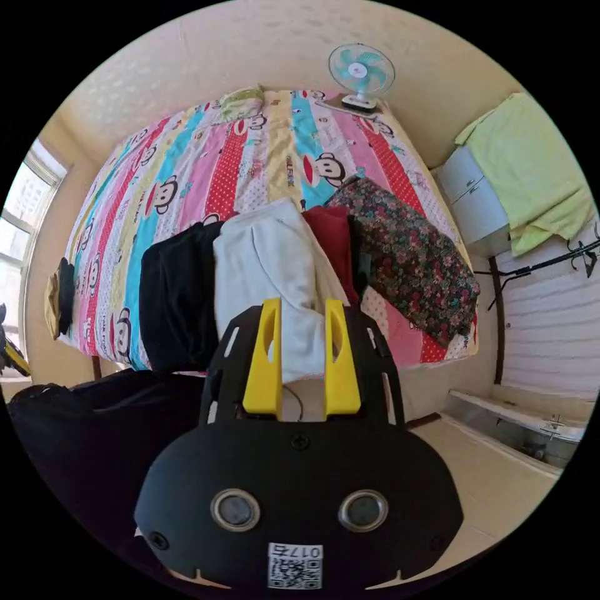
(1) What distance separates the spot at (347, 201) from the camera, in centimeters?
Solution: 39.2 cm.
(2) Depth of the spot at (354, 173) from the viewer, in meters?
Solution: 0.426 m.
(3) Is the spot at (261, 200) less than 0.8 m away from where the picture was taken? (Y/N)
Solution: Y.
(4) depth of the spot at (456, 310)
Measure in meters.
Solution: 0.321 m.
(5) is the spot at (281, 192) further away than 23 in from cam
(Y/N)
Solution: N.
